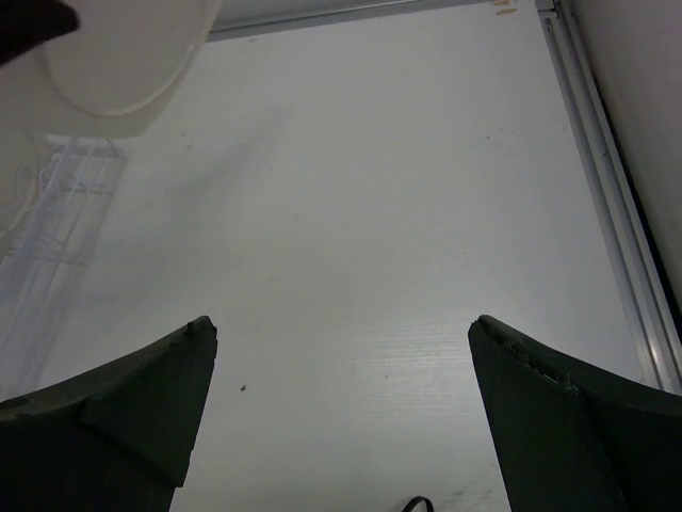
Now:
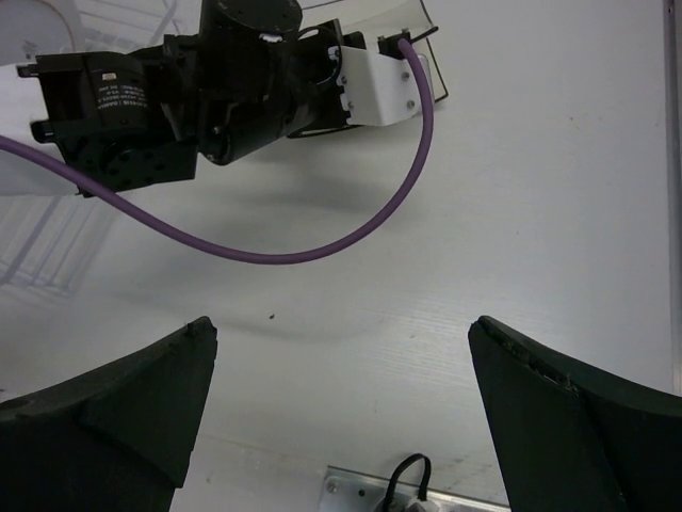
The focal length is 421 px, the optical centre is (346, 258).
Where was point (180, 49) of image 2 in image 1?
moved
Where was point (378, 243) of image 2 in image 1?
[334, 291]
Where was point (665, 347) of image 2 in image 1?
[624, 331]
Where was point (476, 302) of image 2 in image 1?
[440, 329]
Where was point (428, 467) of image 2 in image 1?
[430, 508]
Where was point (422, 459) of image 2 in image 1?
[422, 501]
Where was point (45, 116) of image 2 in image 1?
moved
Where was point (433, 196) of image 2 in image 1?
[377, 235]
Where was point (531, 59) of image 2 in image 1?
[439, 91]
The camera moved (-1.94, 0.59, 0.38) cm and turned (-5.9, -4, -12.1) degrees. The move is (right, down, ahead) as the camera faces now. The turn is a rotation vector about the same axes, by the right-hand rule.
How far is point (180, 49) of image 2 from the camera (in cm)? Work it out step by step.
Match in image 1: it moved, so can't triangulate
Depth by eye ~ 26.5 cm
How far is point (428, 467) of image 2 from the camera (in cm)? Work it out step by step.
Match in image 1: (430, 508)
Lens distortion: small
Corrected for the turn = (430, 508) rotated by (5.9, 4, 12.1) degrees = (407, 470)
Parallax in x = 407 - 428 = -21 px
Pixels from centre = 407 - 346 = 61 px
Depth = (focal length * move right - pixels from centre * move ahead) / parallax = (421 * (-1.94) - 61 * 0.38) / (-21) = (-816.74 - 23.18) / (-21) = -839.92 / (-21) = 40.0 cm
